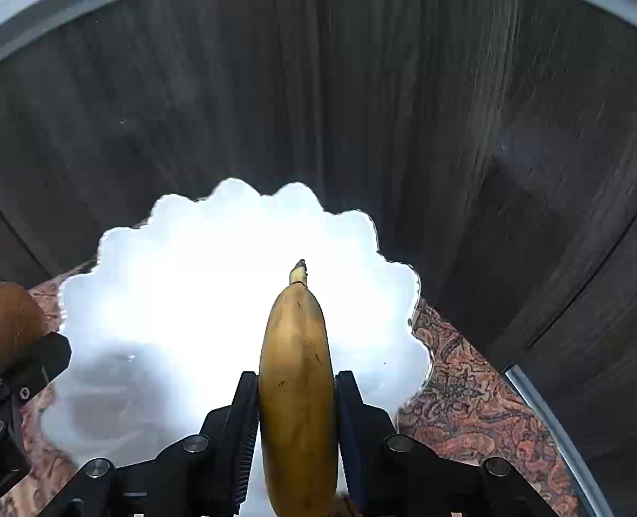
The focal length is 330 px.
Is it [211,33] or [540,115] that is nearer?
[540,115]

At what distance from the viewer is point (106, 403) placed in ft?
0.666

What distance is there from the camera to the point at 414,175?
1.053 feet

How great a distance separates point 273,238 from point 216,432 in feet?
0.725

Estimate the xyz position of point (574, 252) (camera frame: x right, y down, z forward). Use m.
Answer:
(0.182, -0.010, 0.186)

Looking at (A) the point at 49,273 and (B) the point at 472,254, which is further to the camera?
(A) the point at 49,273

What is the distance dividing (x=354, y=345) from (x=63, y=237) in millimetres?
388

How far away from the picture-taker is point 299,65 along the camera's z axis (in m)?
0.379

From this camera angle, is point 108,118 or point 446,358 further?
point 108,118

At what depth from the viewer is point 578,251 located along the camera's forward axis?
0.598ft

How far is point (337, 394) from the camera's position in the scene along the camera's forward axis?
0.105 m

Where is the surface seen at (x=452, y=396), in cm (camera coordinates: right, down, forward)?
(10.4, 10.2, 22.4)

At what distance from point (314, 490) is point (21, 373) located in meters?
0.118

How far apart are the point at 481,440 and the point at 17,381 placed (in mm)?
281

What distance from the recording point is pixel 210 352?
0.824ft

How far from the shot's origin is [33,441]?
18.8cm

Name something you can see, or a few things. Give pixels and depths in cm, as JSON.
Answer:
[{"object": "banana", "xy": [297, 407], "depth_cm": 9.5}]

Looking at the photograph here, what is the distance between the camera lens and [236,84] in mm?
356
